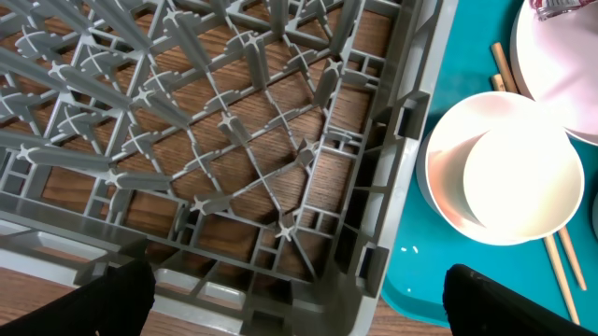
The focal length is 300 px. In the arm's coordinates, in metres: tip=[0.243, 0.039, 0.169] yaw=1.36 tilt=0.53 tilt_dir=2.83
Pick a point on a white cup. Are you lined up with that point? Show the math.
White cup: at (518, 190)
Spot straight below the gripper: (287, 225)
Offset right in the image ≈ 0.148 m
Offset up in the image ≈ 0.027 m
Image right, in the arm's axes = (cos(yaw), sin(yaw)) = (cos(1.36), sin(1.36)) = (0.209, 0.978)
Image up, in the arm's axes = (-sin(yaw), cos(yaw)) = (-0.978, 0.209)
Move = offset right × image right + offset up × image up = 0.148 × (0.209, 0.978) + 0.027 × (-0.978, 0.209) = (0.005, 0.150) m
Target = tip + move = (0.243, 0.039) + (0.005, 0.150) = (0.248, 0.189) m
Length of the move = √(0.005² + 0.150²) = 0.150 m
Lined up (within 0.02 m)? 0.150 ≥ 0.02, so no
